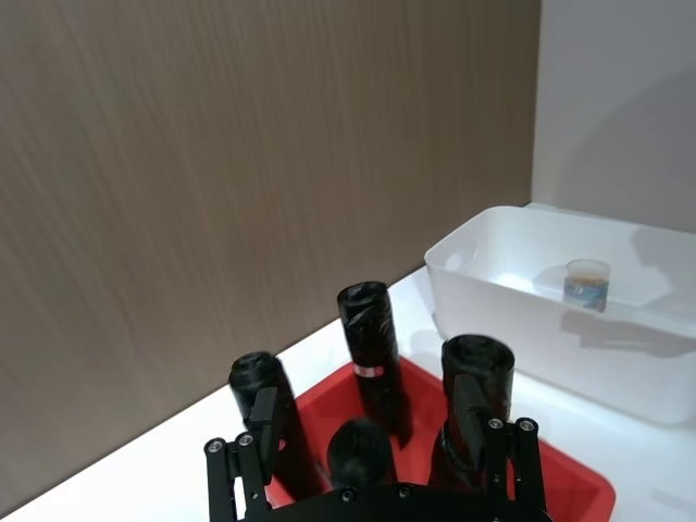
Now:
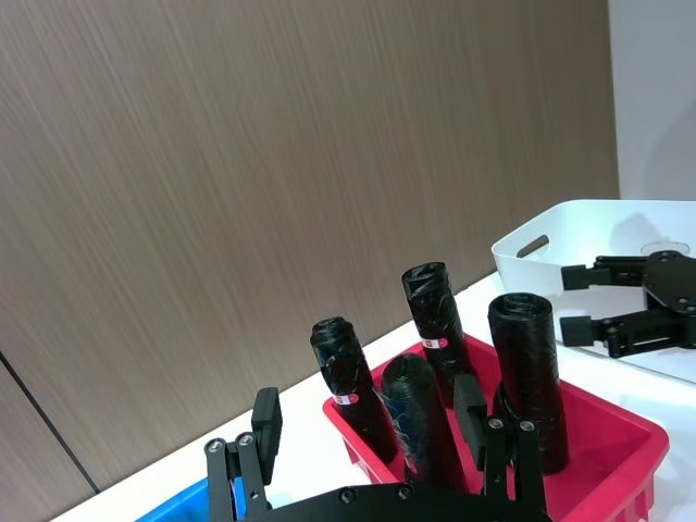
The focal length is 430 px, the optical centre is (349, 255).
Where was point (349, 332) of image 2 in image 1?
[278, 372]
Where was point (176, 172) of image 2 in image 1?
[44, 146]
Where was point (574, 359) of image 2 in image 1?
hidden
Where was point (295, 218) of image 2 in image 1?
[206, 210]
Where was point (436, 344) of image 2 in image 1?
[371, 372]
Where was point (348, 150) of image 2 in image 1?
[274, 133]
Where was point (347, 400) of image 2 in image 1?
hidden
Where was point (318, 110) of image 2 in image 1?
[240, 81]
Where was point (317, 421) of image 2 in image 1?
hidden
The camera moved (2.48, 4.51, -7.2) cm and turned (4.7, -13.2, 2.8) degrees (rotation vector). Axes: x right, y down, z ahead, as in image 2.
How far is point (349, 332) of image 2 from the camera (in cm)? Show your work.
In image 1: (278, 372)
Lens distortion: small
Without the rotation = (278, 372) rotated by (-4.7, 13.2, -2.8) degrees = (384, 411)
Disparity in y = 411 - 332 = 79 px
Pixels from centre = 411 - 255 = 156 px
Depth = (focal length × move down - pixels from centre × move ahead) / disparity = (430 × 4.51 - 156 × (-7.2)) / 79 = (1939.3 - (-1123.2)) / 79 = 3062.5 / 79 = 38.8 cm
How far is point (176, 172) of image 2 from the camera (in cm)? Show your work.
In image 1: (44, 146)
Lens distortion: small
Without the rotation = (44, 146) rotated by (-4.7, 13.2, -2.8) degrees = (174, 204)
Disparity in y = 204 - 172 = 32 px
Pixels from centre = 204 - 255 = -51 px
Depth = (focal length × move down - pixels from centre × move ahead) / disparity = (430 × 4.51 - (-51) × (-7.2)) / 32 = (1939.3 - 367.2) / 32 = 1572.1 / 32 = 49.1 cm
